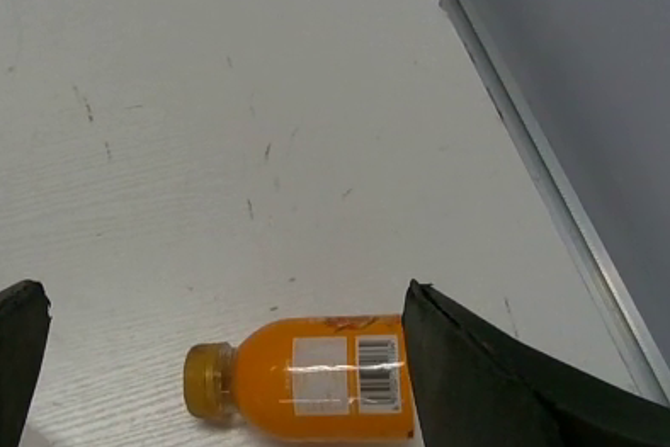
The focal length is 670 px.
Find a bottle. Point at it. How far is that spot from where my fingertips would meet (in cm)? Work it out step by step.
Where the fingertips would meet: pixel (224, 300), depth ≈ 14.9 cm
Bottle: pixel (310, 378), depth ≈ 32.1 cm
Forward = object depth − fingertip depth = 32.1 − 14.9 = 17.2 cm
Right of the fingertips ≈ 3.4 cm
Down from the fingertips ≈ 5.7 cm
Total distance = √(forward² + right² + down²) = √(17.2² + 3.4² + 5.7²) = 18.4 cm
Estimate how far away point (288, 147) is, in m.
0.45
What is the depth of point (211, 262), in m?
0.41
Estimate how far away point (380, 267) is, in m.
0.41
